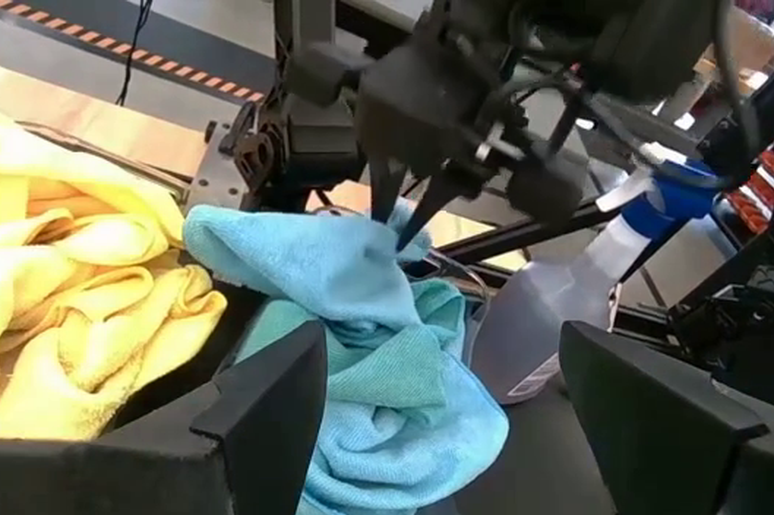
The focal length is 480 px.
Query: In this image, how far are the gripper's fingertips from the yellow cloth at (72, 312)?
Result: 22.9cm.
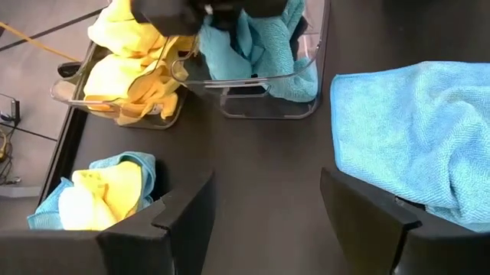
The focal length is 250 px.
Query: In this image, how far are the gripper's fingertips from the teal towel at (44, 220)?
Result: 38.0cm.
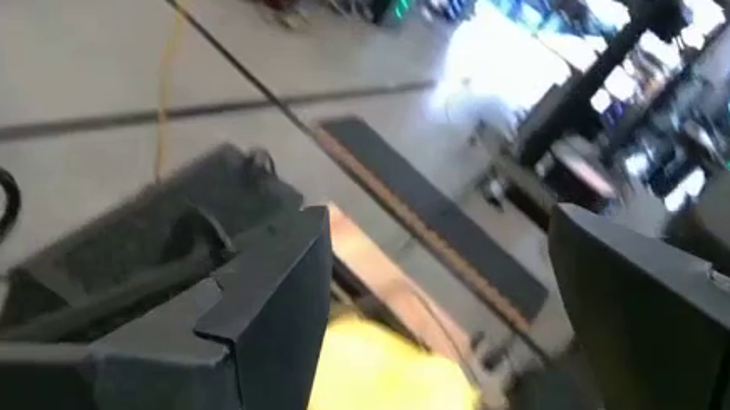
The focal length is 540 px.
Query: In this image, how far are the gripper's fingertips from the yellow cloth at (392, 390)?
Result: 39.9cm.
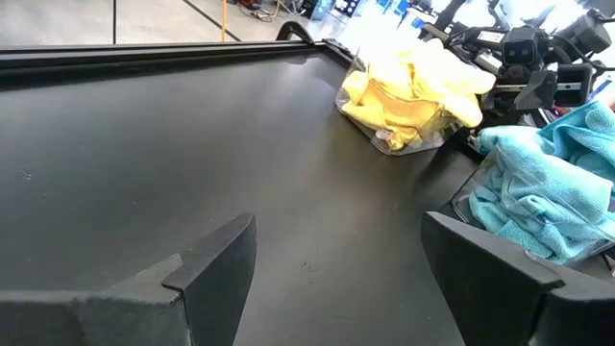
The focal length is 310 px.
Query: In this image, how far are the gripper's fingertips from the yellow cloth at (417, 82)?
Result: 38.8cm.
